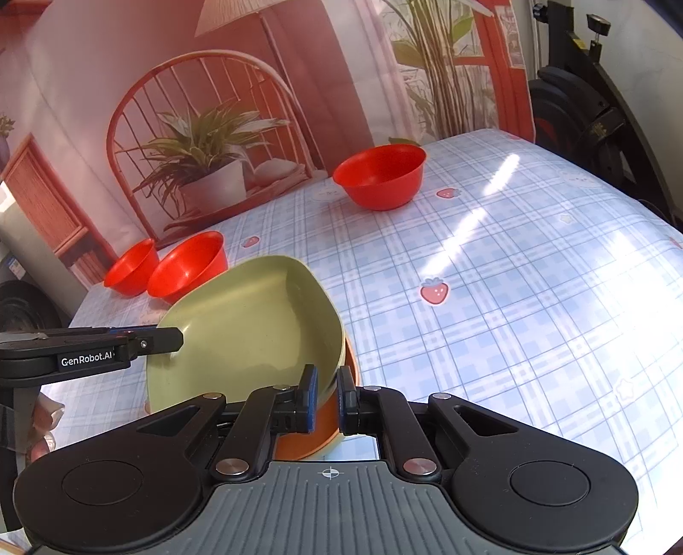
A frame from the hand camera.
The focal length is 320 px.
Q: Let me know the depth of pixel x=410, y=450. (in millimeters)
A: Roughly 62 mm.
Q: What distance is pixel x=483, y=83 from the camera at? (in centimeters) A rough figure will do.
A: Roughly 48 cm.
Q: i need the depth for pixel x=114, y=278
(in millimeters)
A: Roughly 468 mm.
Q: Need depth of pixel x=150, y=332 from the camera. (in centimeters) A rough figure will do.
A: Roughly 20 cm.
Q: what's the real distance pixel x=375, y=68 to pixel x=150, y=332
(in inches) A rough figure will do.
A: Roughly 23 in.
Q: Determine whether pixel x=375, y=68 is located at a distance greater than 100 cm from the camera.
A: Nope.
